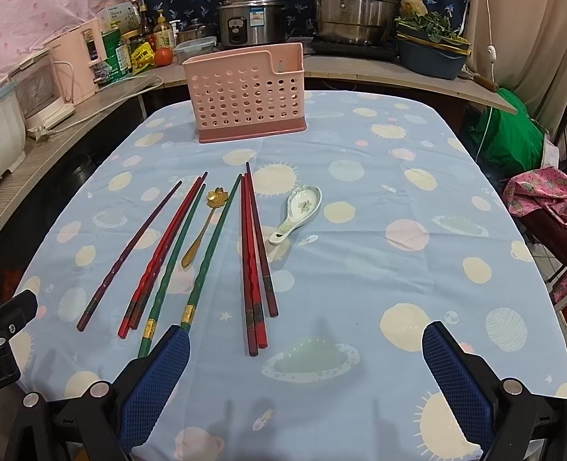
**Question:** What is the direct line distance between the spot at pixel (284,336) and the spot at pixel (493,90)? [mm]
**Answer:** 976 mm

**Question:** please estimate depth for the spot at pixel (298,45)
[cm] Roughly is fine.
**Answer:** 41 cm

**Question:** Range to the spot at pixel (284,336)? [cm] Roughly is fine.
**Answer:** 22 cm

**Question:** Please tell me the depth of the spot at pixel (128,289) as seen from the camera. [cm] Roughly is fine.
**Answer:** 27 cm

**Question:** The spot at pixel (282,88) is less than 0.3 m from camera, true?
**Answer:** nope

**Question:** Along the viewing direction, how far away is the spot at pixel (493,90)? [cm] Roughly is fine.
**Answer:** 67 cm

